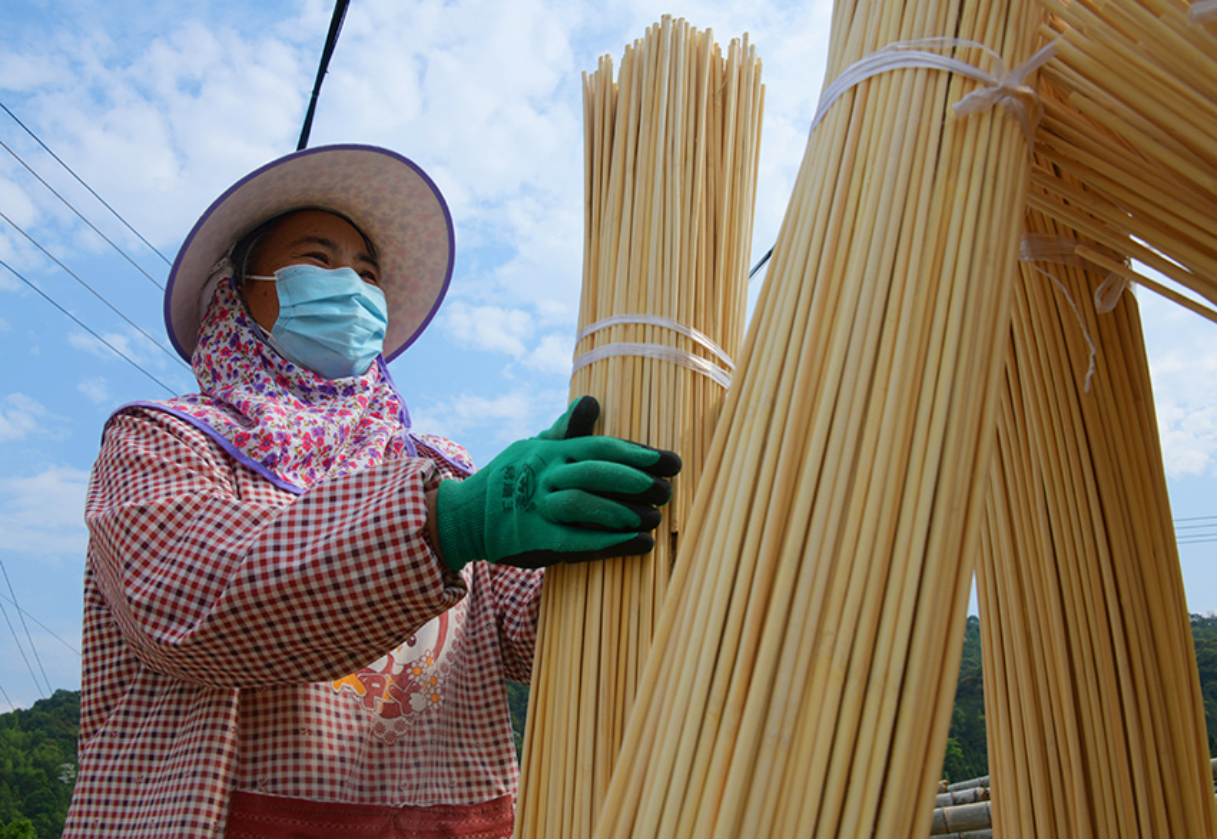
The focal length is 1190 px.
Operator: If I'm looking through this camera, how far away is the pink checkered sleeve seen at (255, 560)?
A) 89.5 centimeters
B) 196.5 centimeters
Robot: A
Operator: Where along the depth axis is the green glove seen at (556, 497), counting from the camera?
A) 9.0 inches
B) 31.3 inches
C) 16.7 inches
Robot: B
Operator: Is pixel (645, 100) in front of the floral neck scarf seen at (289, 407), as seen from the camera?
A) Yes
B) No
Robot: A
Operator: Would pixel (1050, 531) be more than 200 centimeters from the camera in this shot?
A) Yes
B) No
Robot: B
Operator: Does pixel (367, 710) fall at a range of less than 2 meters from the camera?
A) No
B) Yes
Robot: B
